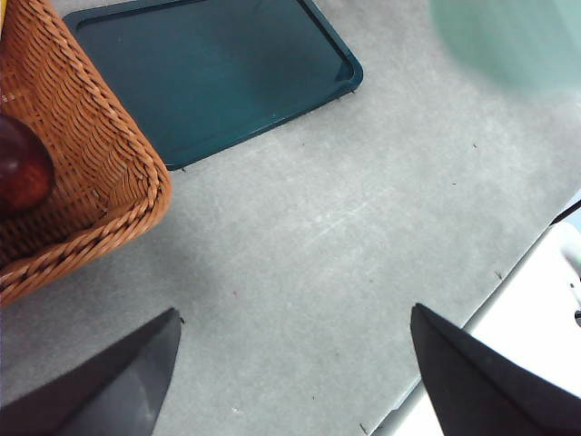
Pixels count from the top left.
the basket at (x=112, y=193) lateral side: left
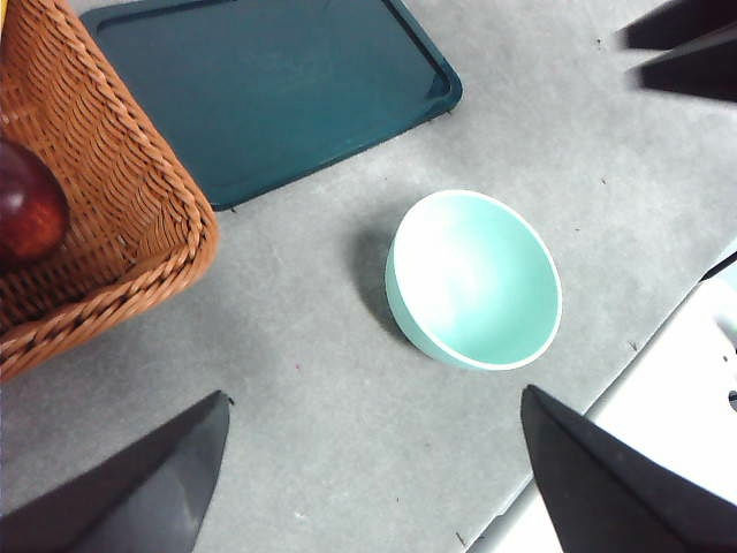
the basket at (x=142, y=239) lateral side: left
